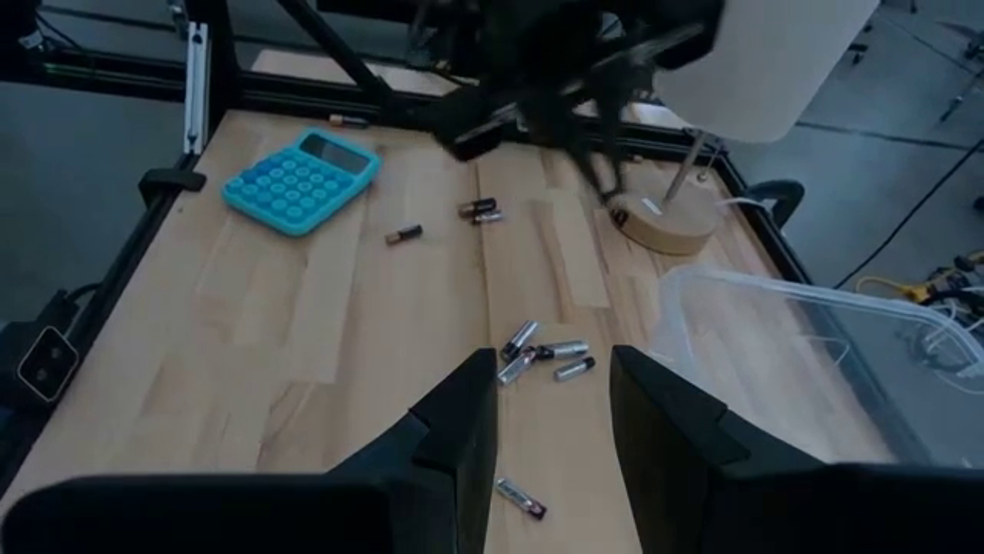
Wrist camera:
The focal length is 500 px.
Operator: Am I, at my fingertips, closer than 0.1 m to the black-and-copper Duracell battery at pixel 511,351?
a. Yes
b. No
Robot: b.
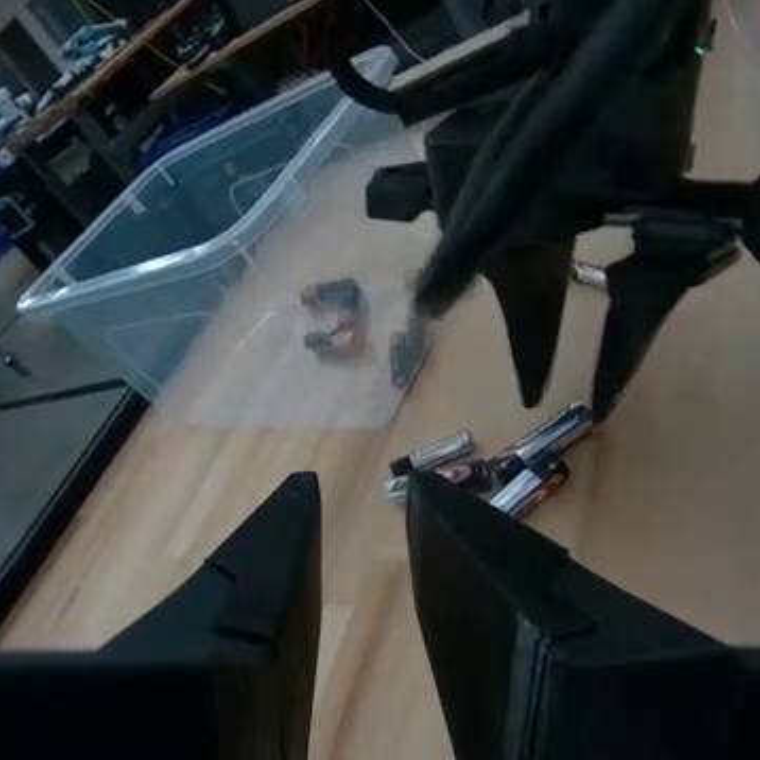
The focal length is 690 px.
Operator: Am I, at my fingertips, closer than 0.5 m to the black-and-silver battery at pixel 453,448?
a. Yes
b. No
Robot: a.
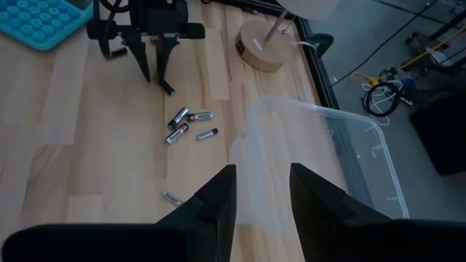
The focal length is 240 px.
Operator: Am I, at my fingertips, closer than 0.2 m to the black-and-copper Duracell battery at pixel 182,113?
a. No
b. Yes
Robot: a.
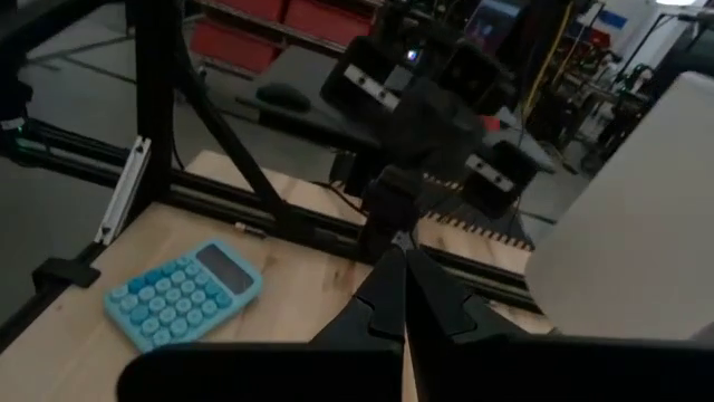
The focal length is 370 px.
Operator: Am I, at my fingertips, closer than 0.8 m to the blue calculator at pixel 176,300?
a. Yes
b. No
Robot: a.
